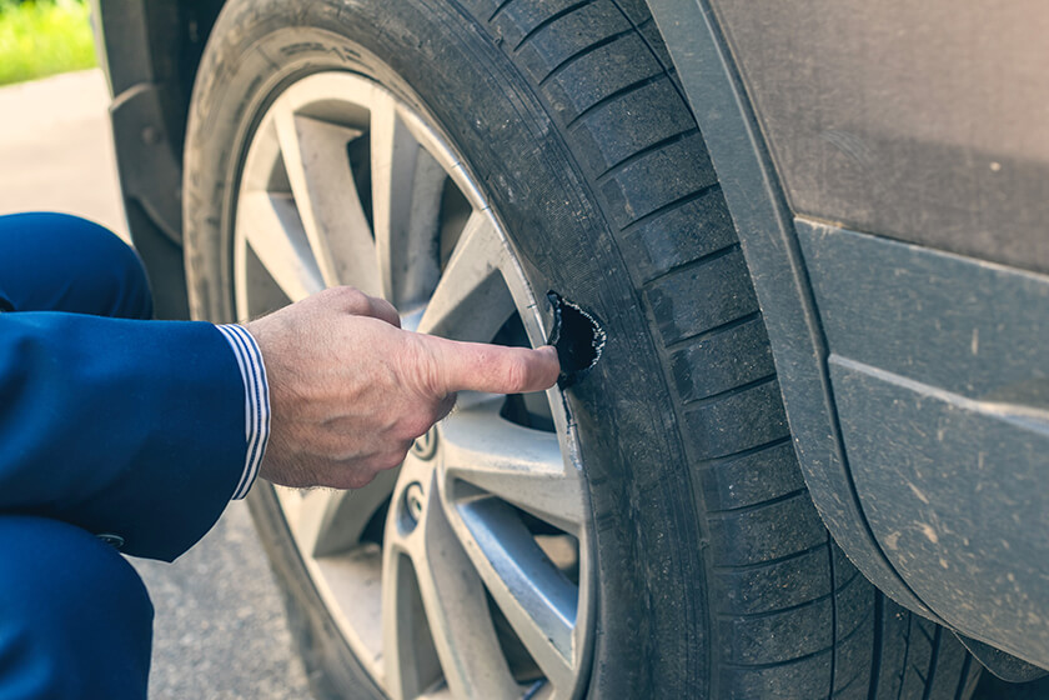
Q: Report the depth value at the white striped cuff. Report lengths in centimeters. Leave out the unit.
A: 83.0
